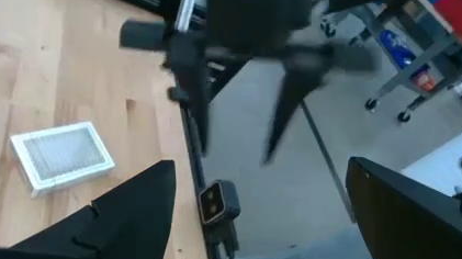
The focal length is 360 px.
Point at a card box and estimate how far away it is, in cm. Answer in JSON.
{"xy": [62, 156], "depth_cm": 37.8}
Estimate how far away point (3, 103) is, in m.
0.396
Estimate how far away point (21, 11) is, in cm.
49.9
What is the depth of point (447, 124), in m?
4.604
